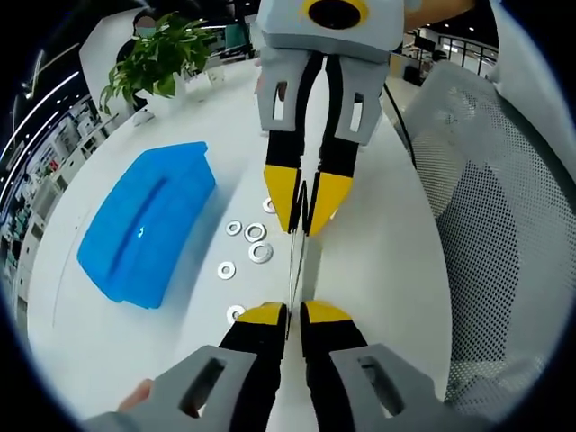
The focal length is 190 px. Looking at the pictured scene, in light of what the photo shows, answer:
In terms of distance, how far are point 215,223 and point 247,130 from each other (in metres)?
0.180

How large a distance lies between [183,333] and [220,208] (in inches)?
4.92

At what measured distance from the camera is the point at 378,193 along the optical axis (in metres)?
0.178

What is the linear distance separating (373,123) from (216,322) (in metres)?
0.173

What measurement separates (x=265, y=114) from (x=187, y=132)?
30.6 centimetres

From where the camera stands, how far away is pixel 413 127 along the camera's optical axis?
0.784 ft

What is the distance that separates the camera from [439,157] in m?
0.203

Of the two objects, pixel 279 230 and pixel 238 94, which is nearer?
pixel 279 230

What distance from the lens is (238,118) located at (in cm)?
31.7

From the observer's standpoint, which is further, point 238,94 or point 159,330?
point 238,94

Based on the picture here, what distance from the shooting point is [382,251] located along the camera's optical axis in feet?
0.462

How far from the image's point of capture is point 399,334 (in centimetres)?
10.0

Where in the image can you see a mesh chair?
(490, 207)

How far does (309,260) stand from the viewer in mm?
143

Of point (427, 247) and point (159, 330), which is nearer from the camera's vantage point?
point (159, 330)

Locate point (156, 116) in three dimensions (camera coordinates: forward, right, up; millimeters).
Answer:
(476, -482, 357)

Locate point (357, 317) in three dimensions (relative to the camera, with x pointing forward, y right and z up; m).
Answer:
(0.113, 0.046, -0.070)

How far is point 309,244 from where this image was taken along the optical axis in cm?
15.1

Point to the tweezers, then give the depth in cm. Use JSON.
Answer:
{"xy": [296, 256], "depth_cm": 14.7}
